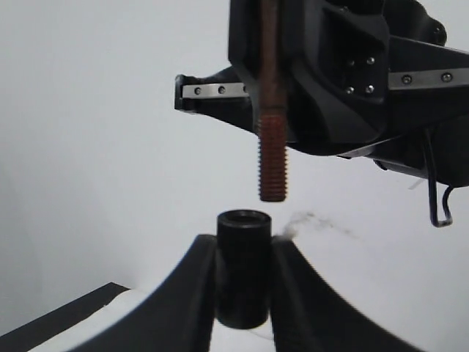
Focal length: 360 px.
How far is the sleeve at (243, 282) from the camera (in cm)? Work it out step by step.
Physical size ≈ 3.6 cm
Edges: (242, 329), (245, 210)
Apparent size = √((245 − 242)² + (329 − 210)²) = 119 px
Distance = focal length × physical size / apparent size = 360 × 3.6 / 119 = 10.9 cm
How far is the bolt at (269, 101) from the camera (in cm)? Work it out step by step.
Physical size ≈ 1.0 cm
Edges: (258, 101), (286, 101)
Apparent size = 286 − 258 = 28 px
Distance = focal length × physical size / apparent size = 360 × 1.0 / 28 = 12.9 cm
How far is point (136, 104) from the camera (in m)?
0.736
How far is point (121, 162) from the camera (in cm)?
77.7
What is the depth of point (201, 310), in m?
0.085
